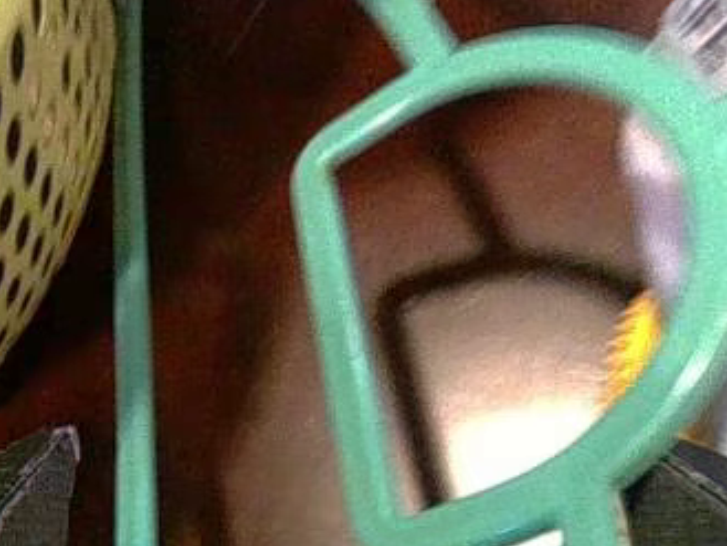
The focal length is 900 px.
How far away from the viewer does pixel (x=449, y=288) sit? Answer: approximately 181 mm
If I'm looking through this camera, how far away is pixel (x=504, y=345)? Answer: approximately 173 mm
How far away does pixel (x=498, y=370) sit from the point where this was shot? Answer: approximately 172 mm
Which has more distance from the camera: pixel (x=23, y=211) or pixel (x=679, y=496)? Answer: pixel (x=23, y=211)
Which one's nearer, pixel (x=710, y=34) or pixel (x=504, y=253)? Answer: pixel (x=710, y=34)
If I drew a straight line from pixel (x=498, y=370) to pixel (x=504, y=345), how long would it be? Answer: approximately 5 mm
